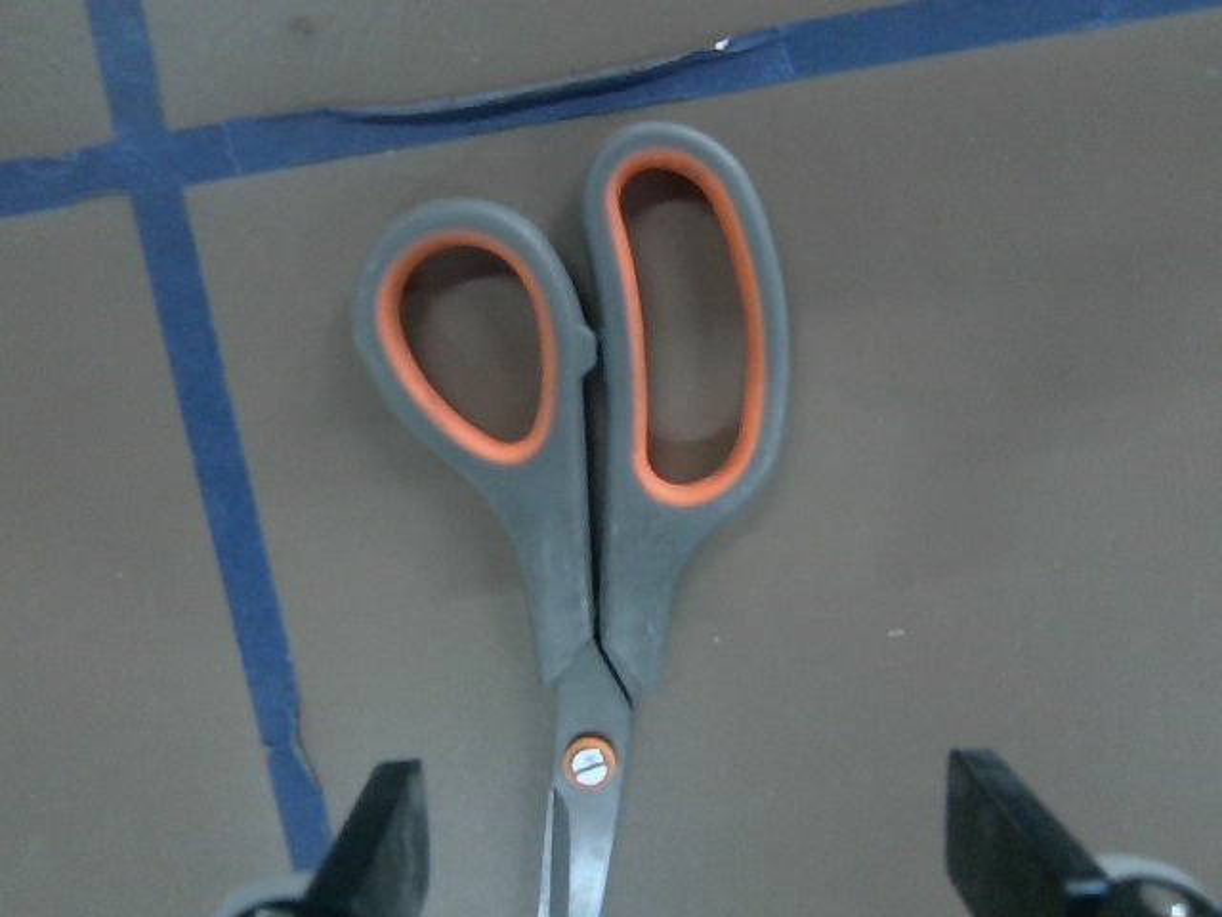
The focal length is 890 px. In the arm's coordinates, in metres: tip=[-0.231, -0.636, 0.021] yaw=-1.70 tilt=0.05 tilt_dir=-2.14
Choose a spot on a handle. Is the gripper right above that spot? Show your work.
Handle: pixel (655, 520)
Spot straight below the gripper: (668, 726)
Offset right in the picture ≈ -0.002 m
Offset up in the picture ≈ 0.046 m
Picture right, in the arm's axes = (cos(yaw), sin(yaw)) = (cos(-1.70), sin(-1.70)) = (-0.129, -0.992)
Picture up, in the arm's axes = (-sin(yaw), cos(yaw)) = (0.992, -0.129)
Move = offset right · picture right + offset up · picture up = -0.002 · (-0.129, -0.992) + 0.046 · (0.992, -0.129) = (0.046, -0.004) m
New position = tip + move = (-0.231, -0.636) + (0.046, -0.004) = (-0.185, -0.640) m
Distance to move = √(0.046² + (-0.004)²) = 0.046 m
Lined up (within 0.02 m)? 0.046 ≥ 0.02, so no
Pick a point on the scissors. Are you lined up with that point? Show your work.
Scissors: pixel (600, 639)
Spot straight below the gripper: (668, 726)
Offset right in the picture ≈ -0.013 m
Offset up in the picture ≈ 0.022 m
Picture right, in the arm's axes = (cos(yaw), sin(yaw)) = (cos(-1.70), sin(-1.70)) = (-0.129, -0.992)
Picture up, in the arm's axes = (-sin(yaw), cos(yaw)) = (0.992, -0.129)
Move = offset right · picture right + offset up · picture up = -0.013 · (-0.129, -0.992) + 0.022 · (0.992, -0.129) = (0.024, 0.010) m
New position = tip + move = (-0.231, -0.636) + (0.024, 0.010) = (-0.207, -0.626) m
Distance to move = √(0.024² + 0.010²) = 0.026 m
Lined up (within 0.02 m)? 0.026 ≥ 0.02, so no
